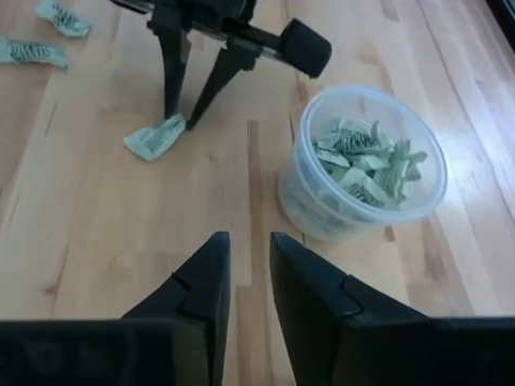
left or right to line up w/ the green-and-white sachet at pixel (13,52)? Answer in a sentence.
From the hand's current position, the green-and-white sachet at pixel (13,52) is to the left.
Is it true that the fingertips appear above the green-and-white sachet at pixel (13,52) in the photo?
No.
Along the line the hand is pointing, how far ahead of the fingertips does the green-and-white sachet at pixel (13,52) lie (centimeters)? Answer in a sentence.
The gripper's remaining advance to be level with the green-and-white sachet at pixel (13,52) is 22.1 centimeters.
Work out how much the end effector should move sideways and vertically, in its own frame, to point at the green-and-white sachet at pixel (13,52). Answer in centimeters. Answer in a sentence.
The alignment correction needed for the green-and-white sachet at pixel (13,52) in the end effector's frame is 19.1 centimeters left and 6.2 centimeters up.
